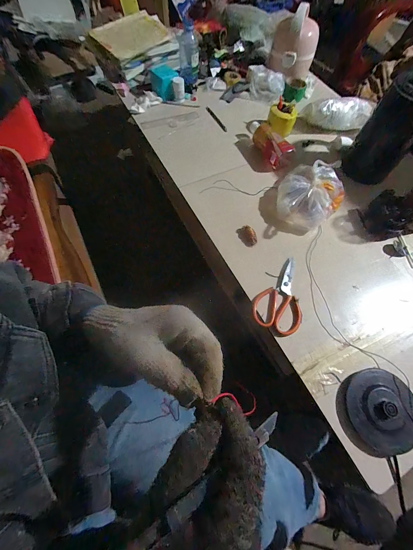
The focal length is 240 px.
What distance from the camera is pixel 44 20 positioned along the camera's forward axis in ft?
3.66

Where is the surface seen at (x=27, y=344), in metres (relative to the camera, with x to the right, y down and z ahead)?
(-0.165, 0.064, 0.223)

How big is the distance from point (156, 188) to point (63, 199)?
0.37 metres

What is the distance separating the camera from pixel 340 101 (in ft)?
2.48

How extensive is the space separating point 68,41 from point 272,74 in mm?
966

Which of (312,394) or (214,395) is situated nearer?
(214,395)

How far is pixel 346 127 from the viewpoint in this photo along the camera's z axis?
0.79 metres

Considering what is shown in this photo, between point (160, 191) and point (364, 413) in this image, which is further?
point (160, 191)

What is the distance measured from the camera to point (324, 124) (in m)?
0.79

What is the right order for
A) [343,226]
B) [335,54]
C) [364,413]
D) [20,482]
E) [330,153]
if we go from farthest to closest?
[335,54]
[330,153]
[343,226]
[364,413]
[20,482]

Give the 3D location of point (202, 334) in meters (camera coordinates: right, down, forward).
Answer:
(-0.003, 0.053, 0.214)

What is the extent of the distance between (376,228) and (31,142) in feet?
3.72

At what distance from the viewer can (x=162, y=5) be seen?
1.92 meters

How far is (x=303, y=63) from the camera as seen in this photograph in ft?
2.93

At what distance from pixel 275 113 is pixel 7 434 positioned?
0.94 m

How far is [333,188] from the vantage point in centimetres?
61.4

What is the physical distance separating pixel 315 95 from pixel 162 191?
2.301 ft

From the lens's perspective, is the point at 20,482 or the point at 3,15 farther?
the point at 3,15

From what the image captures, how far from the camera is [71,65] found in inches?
49.33

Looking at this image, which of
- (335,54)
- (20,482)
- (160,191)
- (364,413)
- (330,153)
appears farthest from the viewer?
(335,54)

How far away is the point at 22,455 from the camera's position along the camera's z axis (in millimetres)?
189

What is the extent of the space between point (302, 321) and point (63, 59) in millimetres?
1680

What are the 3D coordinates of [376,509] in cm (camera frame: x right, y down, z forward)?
(39.1, 54.1, 54.2)
